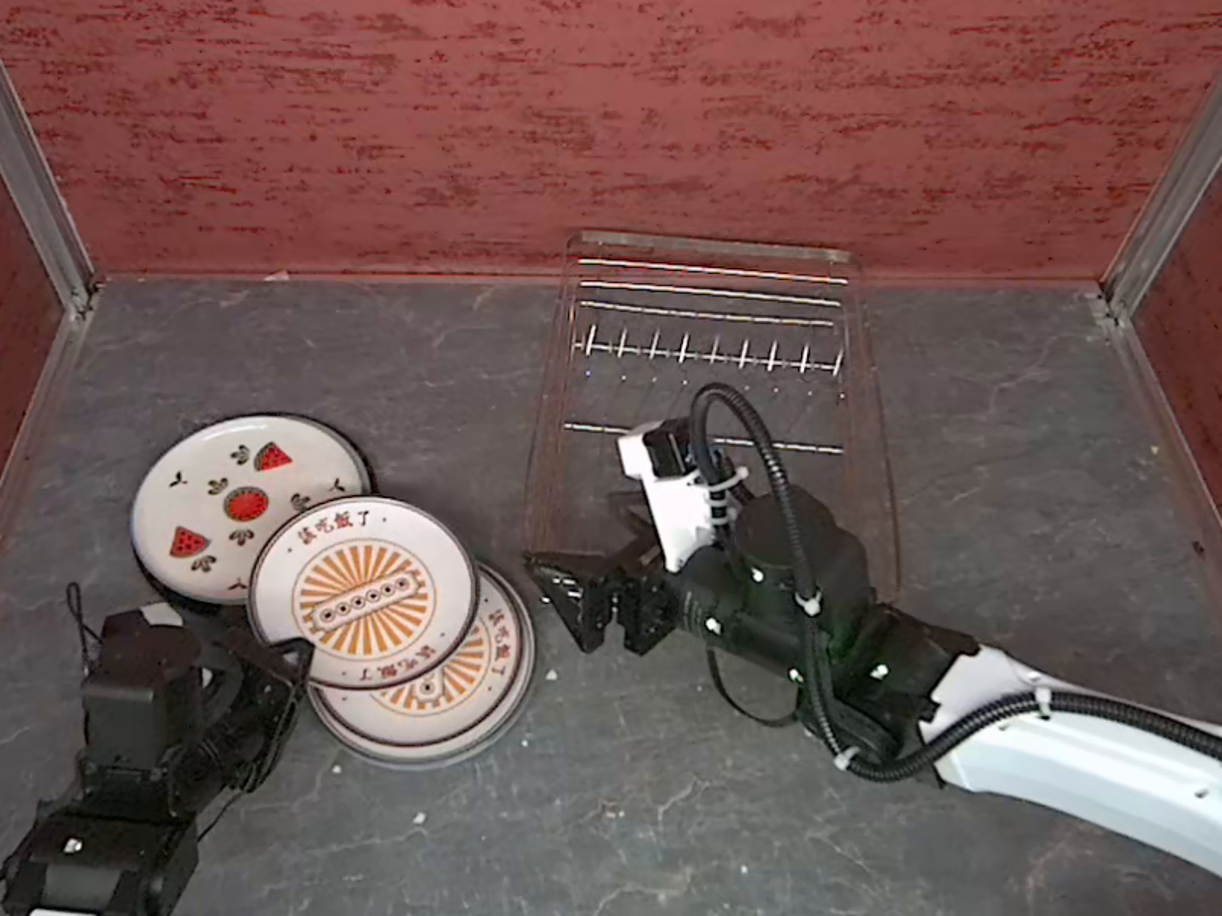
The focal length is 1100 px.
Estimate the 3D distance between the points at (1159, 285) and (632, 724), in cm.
80.4
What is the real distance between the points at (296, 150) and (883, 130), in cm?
60.6
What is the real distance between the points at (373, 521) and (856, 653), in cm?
43.0
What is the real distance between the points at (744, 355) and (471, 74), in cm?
38.2
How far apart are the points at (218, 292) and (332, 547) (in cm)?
45.2
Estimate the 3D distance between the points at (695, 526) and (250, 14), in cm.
65.6
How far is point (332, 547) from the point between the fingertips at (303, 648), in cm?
9.5
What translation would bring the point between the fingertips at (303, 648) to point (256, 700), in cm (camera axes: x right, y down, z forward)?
-0.8, 1.0, -10.2
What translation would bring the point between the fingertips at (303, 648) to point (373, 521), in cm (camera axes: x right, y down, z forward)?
3.9, -8.7, 8.4
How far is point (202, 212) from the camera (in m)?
1.214
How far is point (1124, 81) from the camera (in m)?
1.086
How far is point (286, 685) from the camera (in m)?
0.724
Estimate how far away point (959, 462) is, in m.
1.102
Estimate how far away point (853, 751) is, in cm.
60.3
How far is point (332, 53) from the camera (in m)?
1.048
